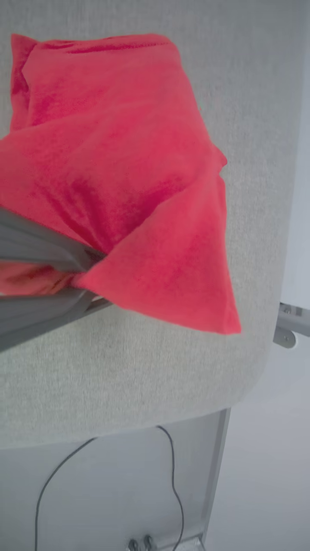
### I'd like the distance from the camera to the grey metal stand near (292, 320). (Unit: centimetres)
51.5 cm

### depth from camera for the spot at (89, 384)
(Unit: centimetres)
22.8 cm

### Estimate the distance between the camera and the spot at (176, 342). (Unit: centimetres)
26.0 cm

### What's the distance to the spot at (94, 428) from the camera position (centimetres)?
24.2 cm

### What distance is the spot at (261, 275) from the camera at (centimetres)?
31.5 cm

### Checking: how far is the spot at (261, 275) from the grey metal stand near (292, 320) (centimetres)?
28.9 cm

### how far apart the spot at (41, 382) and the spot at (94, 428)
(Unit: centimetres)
8.6 cm

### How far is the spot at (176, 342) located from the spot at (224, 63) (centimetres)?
33.4 cm

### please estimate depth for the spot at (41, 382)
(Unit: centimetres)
21.4 cm

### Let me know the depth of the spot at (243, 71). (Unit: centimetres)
25.5 cm

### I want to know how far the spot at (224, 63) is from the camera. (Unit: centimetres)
24.2 cm

